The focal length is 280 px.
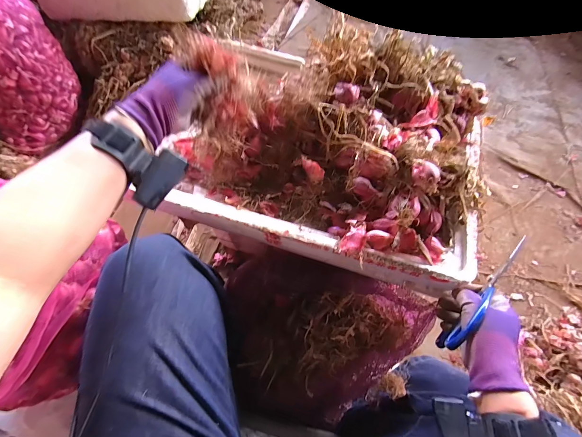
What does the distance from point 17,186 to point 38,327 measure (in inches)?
7.47

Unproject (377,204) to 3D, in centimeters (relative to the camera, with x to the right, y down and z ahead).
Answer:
(13.1, -2.0, 42.0)

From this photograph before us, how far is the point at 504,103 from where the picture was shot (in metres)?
1.044

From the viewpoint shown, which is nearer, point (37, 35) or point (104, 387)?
point (104, 387)

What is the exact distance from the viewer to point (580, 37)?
3.892ft

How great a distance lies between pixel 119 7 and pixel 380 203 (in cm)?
122.4

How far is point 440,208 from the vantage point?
0.409 meters

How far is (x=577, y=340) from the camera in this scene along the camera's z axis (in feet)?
2.094

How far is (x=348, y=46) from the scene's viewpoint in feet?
1.446

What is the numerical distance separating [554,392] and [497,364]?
46.2cm

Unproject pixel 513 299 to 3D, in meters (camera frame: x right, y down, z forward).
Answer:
(0.586, 0.214, 0.718)

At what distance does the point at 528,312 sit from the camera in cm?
70.6

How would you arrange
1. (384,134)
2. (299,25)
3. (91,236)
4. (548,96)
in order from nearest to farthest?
(91,236)
(384,134)
(548,96)
(299,25)

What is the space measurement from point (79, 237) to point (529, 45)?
5.563ft

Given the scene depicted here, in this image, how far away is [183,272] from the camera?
1.242 feet

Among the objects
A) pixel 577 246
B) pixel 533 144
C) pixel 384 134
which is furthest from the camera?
pixel 533 144

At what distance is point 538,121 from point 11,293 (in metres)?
1.394

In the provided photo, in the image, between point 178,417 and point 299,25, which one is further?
point 299,25

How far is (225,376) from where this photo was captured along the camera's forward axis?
1.285 ft

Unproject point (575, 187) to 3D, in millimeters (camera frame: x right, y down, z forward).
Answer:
(901, -97, 871)

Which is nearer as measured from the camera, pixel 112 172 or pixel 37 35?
pixel 112 172

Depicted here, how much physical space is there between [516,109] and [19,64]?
1.647 m

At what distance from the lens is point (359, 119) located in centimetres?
43.7
